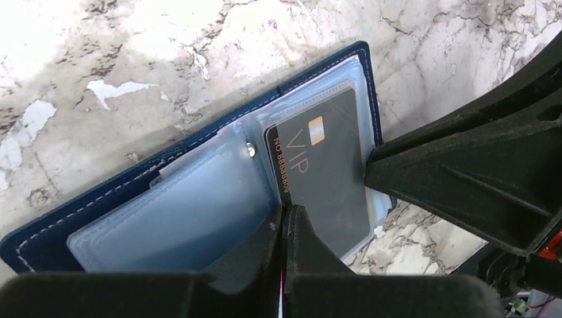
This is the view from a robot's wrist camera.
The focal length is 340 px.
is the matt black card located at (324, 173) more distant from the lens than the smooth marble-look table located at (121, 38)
yes
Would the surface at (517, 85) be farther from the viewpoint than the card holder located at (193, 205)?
yes
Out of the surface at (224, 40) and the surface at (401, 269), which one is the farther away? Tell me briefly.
The surface at (401, 269), by depth.
